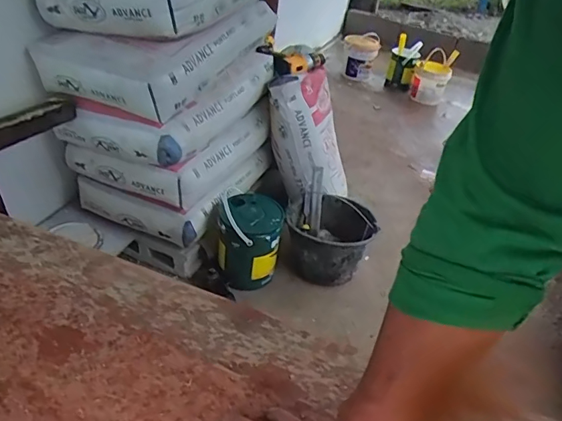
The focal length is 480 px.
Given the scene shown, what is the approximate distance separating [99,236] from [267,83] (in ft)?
2.088

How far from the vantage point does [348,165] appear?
194.9 centimetres

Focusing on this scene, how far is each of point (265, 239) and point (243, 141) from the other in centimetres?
30.1

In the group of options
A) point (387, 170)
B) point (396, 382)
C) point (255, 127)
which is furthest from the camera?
point (387, 170)

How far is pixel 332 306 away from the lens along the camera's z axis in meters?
1.342

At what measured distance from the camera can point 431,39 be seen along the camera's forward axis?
2.645 m

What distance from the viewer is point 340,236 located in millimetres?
1500

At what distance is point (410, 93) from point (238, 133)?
1.552 metres

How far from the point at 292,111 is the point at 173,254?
521 millimetres

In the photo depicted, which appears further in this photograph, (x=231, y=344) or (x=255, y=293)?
(x=255, y=293)

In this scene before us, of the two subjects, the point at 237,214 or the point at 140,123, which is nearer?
the point at 140,123

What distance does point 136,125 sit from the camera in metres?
1.043

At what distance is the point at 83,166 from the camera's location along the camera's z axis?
1213 mm

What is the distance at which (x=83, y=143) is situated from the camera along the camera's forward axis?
3.694 feet

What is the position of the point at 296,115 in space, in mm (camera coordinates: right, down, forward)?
(45, -271, 1367)

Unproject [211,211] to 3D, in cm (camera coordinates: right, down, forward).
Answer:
(-19.1, 0.3, 130.4)

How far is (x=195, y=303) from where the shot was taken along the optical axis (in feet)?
1.918

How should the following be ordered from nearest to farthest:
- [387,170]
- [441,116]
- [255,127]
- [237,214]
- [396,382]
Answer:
[396,382] → [237,214] → [255,127] → [387,170] → [441,116]

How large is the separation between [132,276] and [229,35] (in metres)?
0.709

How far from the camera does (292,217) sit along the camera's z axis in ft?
4.634

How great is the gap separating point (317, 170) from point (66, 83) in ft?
2.358

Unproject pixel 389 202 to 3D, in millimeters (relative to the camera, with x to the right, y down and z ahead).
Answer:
(434, -31, 1921)

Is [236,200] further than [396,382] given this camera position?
Yes
